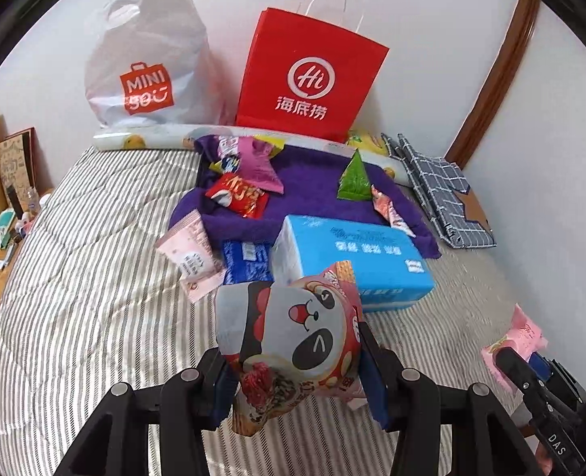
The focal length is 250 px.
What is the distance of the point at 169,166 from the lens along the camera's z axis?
34.2 centimetres

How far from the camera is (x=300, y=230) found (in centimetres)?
22.6

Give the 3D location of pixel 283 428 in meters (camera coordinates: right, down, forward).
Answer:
(-0.008, 0.145, 0.150)

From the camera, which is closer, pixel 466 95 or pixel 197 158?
pixel 197 158

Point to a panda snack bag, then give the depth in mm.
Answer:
(291, 346), 73 mm

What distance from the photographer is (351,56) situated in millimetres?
350

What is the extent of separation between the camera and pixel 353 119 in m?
0.452

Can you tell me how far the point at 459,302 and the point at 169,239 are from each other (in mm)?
399

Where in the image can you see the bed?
[82,306]

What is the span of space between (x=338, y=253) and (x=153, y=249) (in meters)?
0.188

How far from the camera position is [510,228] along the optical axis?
1.656ft

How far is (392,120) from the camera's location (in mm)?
599

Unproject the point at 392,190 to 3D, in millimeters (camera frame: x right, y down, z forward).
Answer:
(181, -90, 427)

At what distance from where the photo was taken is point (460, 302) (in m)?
0.316

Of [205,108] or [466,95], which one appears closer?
[205,108]

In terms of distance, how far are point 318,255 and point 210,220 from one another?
0.359 feet

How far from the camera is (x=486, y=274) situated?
1.327ft

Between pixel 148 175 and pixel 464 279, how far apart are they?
0.542 meters
